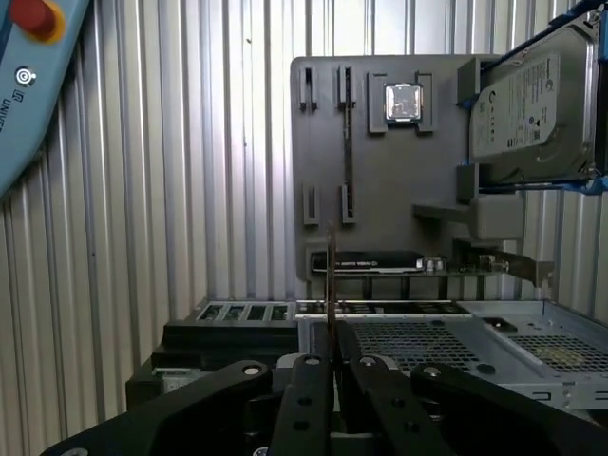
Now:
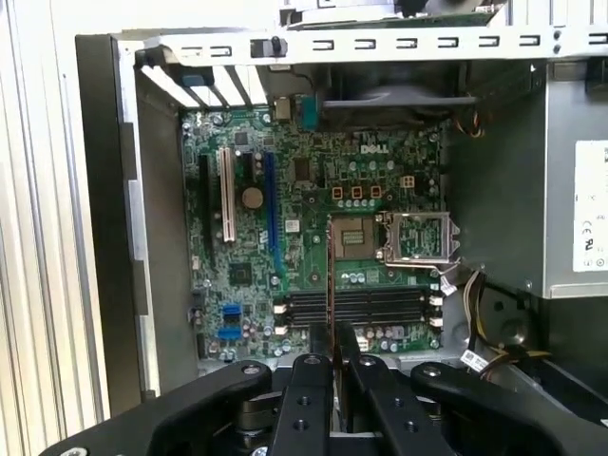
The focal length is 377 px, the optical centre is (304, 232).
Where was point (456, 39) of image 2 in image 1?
hidden
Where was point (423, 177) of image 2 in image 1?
hidden
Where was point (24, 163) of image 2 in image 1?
[51, 339]
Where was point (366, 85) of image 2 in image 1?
hidden
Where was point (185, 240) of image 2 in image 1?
hidden
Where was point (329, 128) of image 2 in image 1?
hidden
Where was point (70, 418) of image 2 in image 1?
out of view
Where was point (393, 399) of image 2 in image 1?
on the gripper
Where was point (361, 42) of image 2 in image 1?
hidden
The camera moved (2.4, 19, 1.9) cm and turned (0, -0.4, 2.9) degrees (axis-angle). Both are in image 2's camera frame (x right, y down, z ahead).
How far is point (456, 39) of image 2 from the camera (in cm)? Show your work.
Same point in image 1: hidden, so can't triangulate
Depth ≈ 19.6 cm
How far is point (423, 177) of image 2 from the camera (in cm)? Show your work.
Same point in image 1: hidden, so can't triangulate
Depth ≈ 35.9 cm
